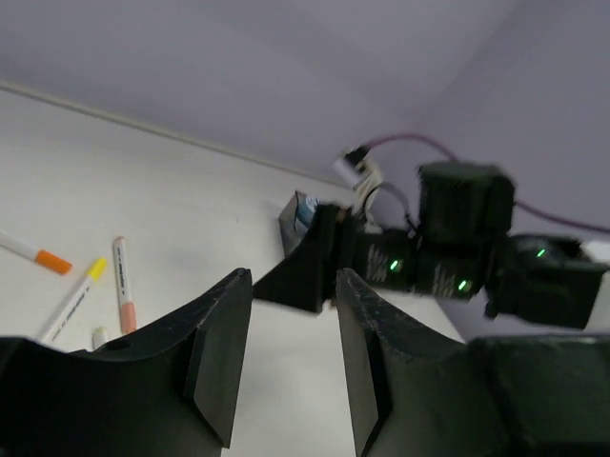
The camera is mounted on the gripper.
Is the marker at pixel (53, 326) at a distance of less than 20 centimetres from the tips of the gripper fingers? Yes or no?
No

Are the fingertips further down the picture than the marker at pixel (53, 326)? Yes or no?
No

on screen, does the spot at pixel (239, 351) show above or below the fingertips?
Below

